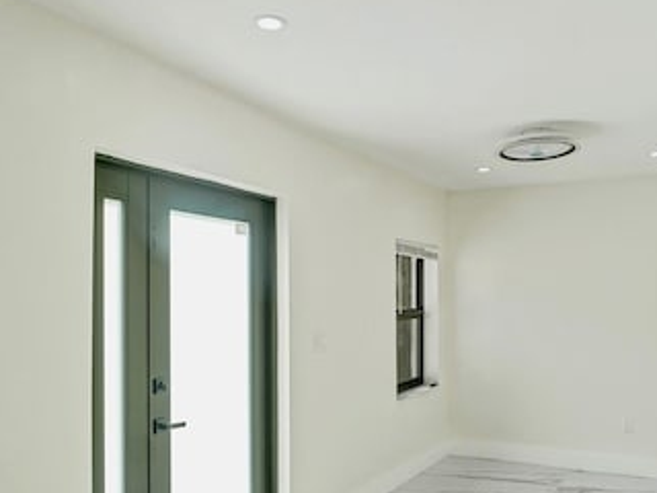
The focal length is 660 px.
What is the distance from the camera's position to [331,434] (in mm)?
3978

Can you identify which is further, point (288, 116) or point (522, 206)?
point (522, 206)

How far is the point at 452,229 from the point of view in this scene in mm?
5964

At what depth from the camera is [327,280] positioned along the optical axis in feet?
13.1

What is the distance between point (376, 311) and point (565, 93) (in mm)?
2063

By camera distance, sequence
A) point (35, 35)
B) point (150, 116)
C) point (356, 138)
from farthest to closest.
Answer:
1. point (356, 138)
2. point (150, 116)
3. point (35, 35)

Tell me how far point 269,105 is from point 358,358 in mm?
1801

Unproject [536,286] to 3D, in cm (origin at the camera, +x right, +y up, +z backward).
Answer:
(178, -35, -557)

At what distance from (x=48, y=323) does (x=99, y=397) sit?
0.44 meters

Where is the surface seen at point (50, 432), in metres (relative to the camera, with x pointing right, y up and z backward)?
(-0.93, -0.63, -2.26)

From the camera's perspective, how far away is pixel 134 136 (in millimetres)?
2664

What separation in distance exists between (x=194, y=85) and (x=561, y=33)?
1544 mm

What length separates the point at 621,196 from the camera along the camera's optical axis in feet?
17.3

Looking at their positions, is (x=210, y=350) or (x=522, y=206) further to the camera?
(x=522, y=206)

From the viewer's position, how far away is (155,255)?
2898mm

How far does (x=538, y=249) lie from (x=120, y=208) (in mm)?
3873

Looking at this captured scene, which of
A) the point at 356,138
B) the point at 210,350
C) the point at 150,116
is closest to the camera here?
the point at 150,116

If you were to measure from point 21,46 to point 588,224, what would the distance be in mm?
4454

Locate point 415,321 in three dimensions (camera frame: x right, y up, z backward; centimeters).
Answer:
(77, -66, -571)

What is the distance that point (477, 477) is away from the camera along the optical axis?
16.6 feet

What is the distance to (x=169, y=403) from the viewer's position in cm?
295

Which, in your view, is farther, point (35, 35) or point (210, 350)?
point (210, 350)

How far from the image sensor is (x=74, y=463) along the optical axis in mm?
2347
